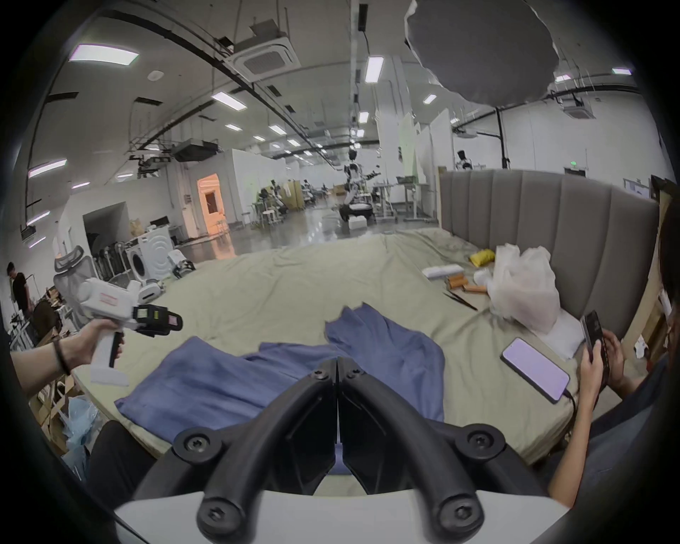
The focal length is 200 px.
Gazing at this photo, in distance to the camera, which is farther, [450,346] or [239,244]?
[239,244]

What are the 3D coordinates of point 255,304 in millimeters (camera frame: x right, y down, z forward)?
(-274, 103, 611)

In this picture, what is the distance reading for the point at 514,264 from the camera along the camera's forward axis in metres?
0.350

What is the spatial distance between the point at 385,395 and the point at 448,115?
3.036 meters

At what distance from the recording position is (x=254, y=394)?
30.5cm

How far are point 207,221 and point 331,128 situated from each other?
19.480ft

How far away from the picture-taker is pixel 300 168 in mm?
6926

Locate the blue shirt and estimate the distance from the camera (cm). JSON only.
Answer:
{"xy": [279, 372], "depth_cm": 35.4}

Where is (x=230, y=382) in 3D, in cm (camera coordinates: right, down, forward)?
(-21.9, 22.0, 32.5)

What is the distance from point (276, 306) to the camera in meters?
0.589

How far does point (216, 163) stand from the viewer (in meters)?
5.748

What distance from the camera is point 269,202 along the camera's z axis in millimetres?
6165

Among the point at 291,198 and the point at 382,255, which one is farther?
the point at 291,198

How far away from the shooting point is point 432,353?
0.338 meters

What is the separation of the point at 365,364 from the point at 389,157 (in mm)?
6126

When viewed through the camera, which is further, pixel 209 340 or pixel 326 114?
pixel 326 114

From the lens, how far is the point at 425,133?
291.2 cm

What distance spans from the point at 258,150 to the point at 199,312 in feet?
26.912
